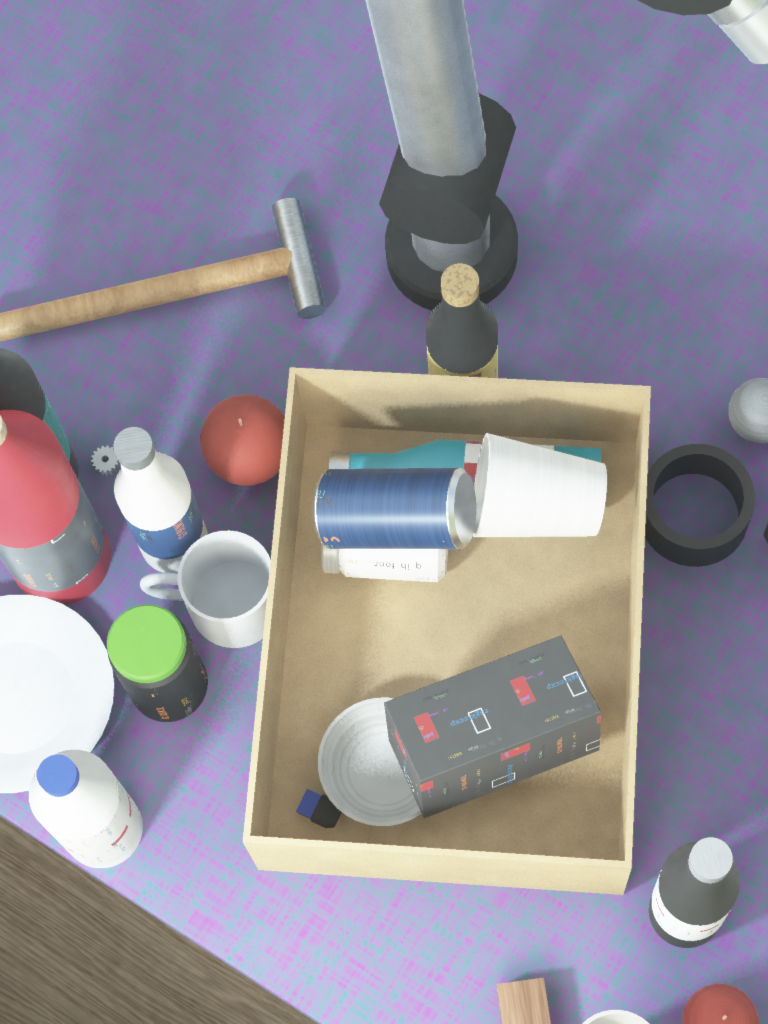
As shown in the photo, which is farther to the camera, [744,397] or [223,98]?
[223,98]

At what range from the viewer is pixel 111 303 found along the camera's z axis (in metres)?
1.97

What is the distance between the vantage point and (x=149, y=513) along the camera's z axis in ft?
5.81

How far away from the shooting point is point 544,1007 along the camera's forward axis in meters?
1.74

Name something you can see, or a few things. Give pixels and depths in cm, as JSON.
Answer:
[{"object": "can", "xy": [394, 508], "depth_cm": 176.6}]

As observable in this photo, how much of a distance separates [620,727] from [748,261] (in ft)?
1.47

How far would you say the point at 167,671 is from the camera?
1739 millimetres

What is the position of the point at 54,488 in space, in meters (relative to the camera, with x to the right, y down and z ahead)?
(-0.254, -0.018, 1.696)

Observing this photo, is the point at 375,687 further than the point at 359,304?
No

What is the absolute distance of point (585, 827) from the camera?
71.40 inches

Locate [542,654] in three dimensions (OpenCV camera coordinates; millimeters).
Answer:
(127, 115, 1769)

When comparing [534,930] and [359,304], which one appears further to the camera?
[359,304]

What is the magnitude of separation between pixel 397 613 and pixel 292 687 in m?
0.11

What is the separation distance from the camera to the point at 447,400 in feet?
6.12

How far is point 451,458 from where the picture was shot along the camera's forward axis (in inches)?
73.39

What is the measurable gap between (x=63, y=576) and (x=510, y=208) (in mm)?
535

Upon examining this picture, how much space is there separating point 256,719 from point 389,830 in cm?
16.7

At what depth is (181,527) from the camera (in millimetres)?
1817
